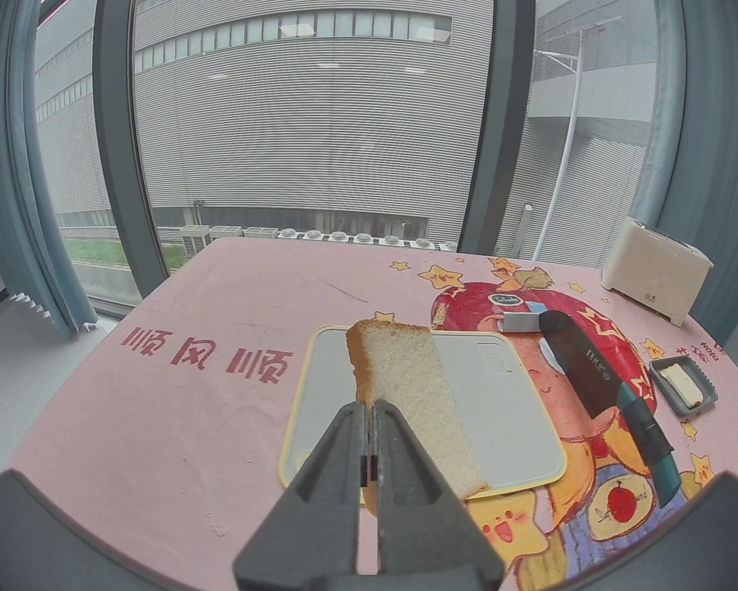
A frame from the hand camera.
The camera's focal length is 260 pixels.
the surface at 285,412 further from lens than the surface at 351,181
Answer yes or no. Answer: No
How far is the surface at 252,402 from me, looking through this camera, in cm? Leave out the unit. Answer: 23.6
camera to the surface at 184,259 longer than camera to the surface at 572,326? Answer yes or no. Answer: Yes
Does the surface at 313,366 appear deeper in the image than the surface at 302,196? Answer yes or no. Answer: No
